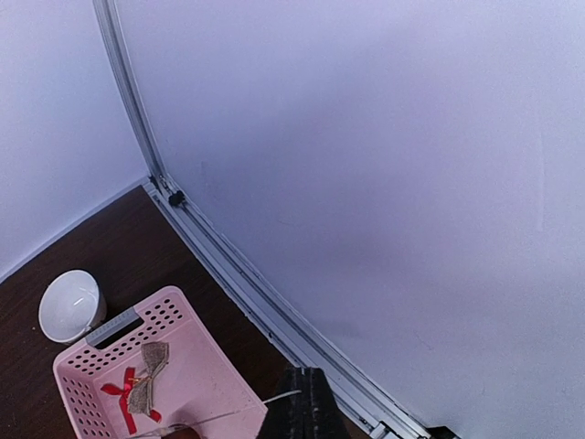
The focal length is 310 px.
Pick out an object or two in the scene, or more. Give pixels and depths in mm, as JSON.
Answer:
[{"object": "burlap-and-red bow", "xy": [146, 375], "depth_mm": 349}]

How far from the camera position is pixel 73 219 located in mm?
545

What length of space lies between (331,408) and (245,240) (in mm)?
403

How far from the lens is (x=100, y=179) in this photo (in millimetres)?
554

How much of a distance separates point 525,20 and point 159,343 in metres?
0.480

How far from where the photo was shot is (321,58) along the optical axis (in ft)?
0.540

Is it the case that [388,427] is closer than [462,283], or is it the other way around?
[462,283]

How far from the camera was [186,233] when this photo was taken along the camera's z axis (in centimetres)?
53.6

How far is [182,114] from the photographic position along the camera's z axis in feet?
1.245

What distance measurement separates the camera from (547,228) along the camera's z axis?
4.45 inches

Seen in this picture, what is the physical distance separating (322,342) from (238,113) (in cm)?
33.0

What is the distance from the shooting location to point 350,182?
209 mm

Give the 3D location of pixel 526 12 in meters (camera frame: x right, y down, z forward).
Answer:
(0.084, -0.075, 0.075)

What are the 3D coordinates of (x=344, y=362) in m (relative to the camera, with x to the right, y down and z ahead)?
(0.067, 0.208, 0.408)

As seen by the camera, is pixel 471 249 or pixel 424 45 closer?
pixel 424 45

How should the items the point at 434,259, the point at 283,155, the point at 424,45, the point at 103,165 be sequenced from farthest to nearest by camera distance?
the point at 103,165, the point at 283,155, the point at 434,259, the point at 424,45

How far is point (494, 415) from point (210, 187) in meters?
0.461

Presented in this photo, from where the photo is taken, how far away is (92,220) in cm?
53.5
